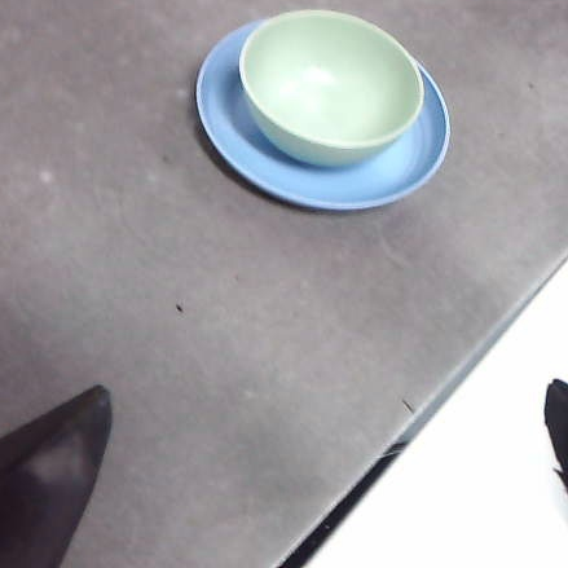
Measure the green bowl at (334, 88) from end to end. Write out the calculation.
Actual span ≈ 13.4 cm
Edges: (270, 18), (384, 148)
Apparent span = √((384 − 270)² + (148 − 18)²) = 173 px
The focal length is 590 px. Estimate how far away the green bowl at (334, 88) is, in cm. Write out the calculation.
Distance from the camera = focal length × actual span / apparent span = 590 × 13.4 / 173 = 45.7 cm
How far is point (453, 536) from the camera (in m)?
0.34
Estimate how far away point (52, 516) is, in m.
0.10
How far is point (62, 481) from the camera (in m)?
0.10
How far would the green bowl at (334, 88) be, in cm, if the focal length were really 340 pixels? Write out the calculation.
Distance from the camera = focal length × actual span / apparent span = 340 × 13.4 / 173 = 26.3 cm
